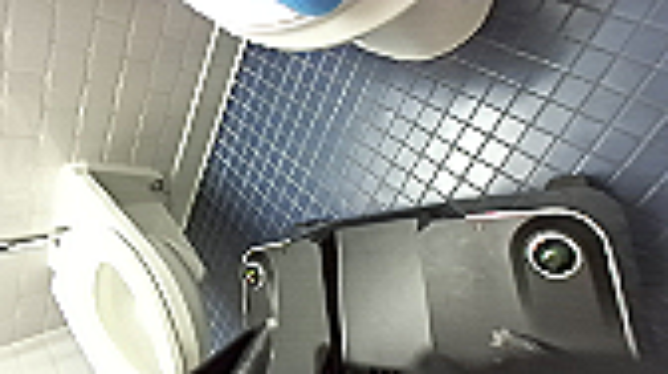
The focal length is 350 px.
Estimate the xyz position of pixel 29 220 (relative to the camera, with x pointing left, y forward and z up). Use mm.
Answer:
(812, 949, -85)

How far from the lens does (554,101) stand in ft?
2.08

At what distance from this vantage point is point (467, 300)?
0.51 meters

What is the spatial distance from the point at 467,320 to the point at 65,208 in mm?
1066

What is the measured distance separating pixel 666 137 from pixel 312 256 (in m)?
0.62

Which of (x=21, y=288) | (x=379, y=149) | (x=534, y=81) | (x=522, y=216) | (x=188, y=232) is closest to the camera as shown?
(x=522, y=216)

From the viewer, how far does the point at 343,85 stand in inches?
35.84

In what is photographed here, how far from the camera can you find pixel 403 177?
0.83m

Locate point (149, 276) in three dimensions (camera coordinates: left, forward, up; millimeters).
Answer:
(369, 728, -182)

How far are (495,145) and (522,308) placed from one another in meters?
0.35

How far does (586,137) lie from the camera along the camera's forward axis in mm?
612

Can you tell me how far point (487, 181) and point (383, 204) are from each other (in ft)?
0.80

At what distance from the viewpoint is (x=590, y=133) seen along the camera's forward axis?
1.996 ft

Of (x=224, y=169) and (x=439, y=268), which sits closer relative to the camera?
(x=439, y=268)

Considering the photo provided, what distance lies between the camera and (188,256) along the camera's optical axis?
40.87 inches

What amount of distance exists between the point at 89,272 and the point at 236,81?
70.1 cm

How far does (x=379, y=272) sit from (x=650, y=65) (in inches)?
21.78

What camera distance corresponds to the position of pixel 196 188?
1.32 metres

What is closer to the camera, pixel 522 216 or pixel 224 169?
pixel 522 216

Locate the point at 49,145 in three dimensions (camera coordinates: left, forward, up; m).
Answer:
(0.708, 0.888, 0.116)

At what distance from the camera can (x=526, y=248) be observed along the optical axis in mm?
484

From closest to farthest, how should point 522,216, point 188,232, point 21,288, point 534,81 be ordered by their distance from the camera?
point 522,216 → point 534,81 → point 21,288 → point 188,232
